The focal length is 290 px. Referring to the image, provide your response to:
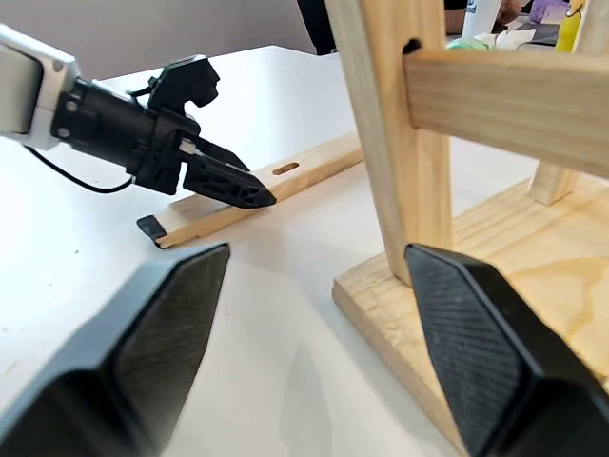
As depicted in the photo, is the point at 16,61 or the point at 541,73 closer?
the point at 541,73

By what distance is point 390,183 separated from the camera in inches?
5.14

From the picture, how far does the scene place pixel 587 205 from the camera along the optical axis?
217 mm

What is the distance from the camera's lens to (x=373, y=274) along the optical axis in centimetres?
17.8

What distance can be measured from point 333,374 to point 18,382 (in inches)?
6.95

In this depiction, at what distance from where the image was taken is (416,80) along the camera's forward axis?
0.337 ft

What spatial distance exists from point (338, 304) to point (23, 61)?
23.3 centimetres

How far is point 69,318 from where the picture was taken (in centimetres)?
18.9

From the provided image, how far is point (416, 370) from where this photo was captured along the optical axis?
135 mm

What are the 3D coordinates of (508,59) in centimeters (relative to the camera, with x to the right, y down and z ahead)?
(5.4, -4.9, 7.8)

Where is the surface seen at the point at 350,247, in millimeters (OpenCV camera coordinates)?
(32, 4, 226)

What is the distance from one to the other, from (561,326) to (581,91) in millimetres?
134

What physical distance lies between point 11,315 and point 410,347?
0.26 metres

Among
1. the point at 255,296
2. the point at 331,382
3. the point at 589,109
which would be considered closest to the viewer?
the point at 589,109

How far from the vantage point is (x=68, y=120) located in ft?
0.60

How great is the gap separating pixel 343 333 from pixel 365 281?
0.03 m

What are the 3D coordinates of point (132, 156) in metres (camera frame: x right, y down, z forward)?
(-0.126, -0.060, 0.205)

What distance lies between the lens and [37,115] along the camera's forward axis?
0.18 metres

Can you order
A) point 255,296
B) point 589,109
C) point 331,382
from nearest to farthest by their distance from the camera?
point 589,109
point 331,382
point 255,296

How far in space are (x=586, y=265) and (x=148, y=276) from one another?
23.5 cm

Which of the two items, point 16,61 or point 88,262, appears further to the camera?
point 88,262

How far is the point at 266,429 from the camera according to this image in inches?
5.42

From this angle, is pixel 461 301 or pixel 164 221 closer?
pixel 461 301
